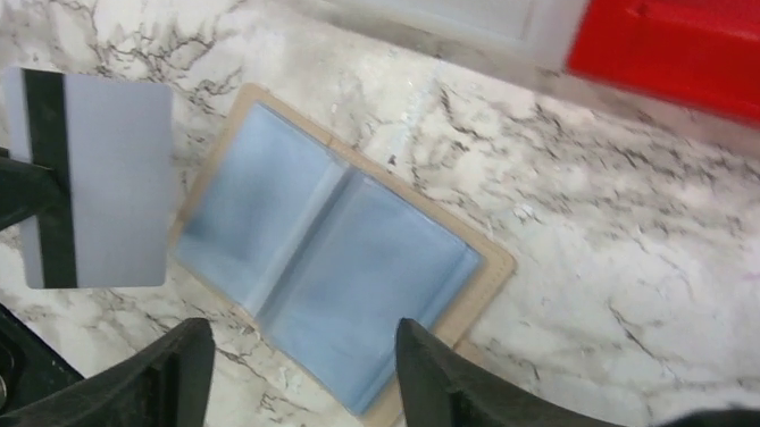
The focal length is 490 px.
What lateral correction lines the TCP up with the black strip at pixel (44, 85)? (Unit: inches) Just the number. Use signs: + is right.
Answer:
-3.4
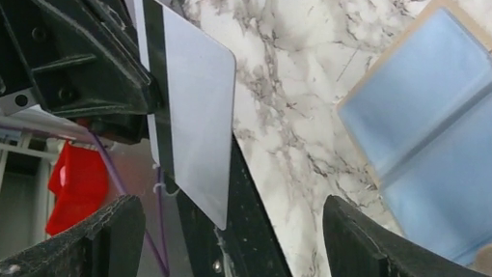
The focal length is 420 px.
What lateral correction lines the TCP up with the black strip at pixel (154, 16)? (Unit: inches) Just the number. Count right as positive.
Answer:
-1.0
